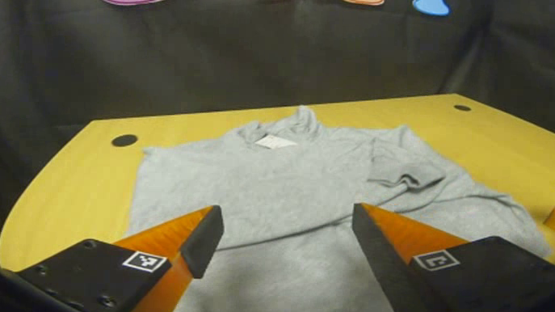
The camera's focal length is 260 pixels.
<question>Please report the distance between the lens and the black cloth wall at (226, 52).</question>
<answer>54.1 cm.</answer>
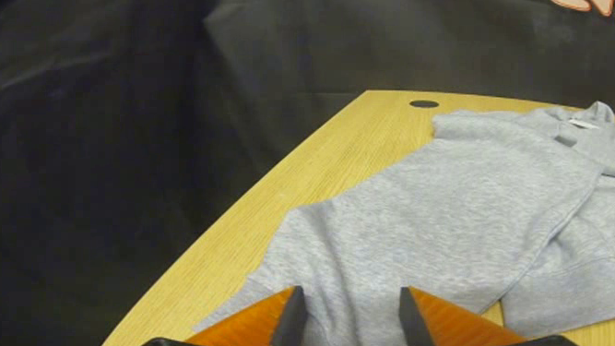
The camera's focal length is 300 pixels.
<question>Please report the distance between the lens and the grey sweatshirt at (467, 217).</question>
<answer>19.7 cm.</answer>
